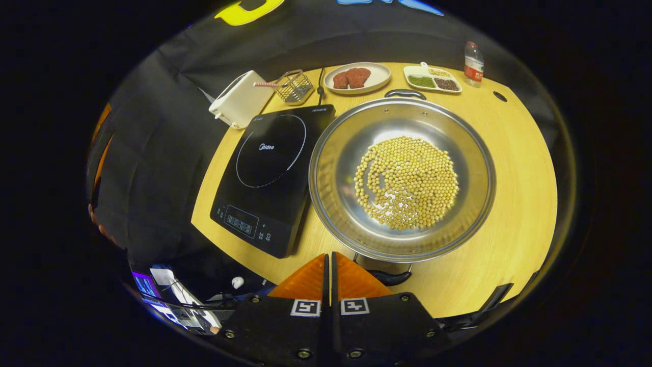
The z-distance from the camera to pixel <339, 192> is 11.0 in.
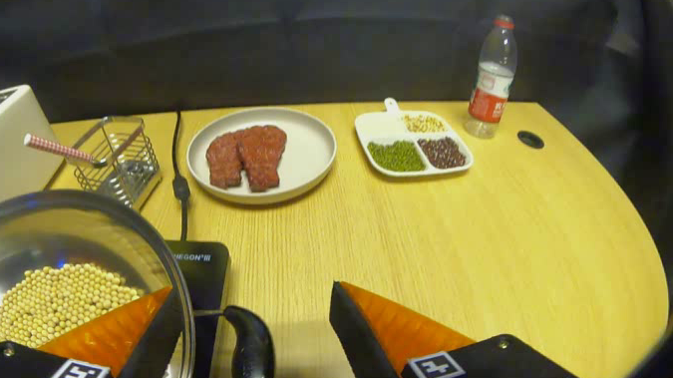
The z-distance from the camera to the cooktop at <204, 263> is 10.6 in.
